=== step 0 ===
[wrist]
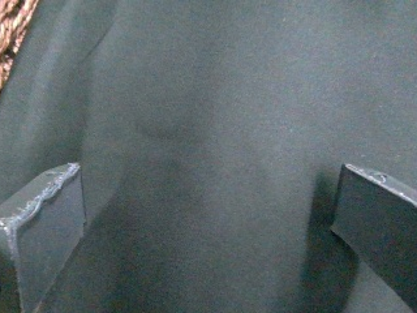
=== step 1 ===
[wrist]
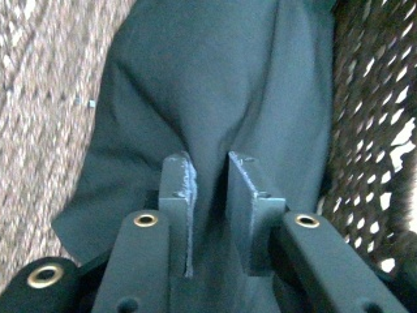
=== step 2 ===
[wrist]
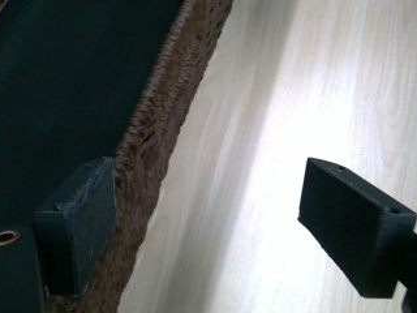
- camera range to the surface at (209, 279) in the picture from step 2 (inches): 9
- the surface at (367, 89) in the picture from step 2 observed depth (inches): 11
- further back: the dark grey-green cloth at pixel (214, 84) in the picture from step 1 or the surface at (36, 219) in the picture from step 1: surface at (36, 219) in the picture from step 1
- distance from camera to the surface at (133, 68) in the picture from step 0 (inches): 5
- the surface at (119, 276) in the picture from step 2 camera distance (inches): 7
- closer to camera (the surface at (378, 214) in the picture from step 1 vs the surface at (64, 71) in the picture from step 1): surface at (378, 214) in the picture from step 1
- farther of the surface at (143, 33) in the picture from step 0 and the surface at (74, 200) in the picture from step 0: surface at (143, 33) in the picture from step 0
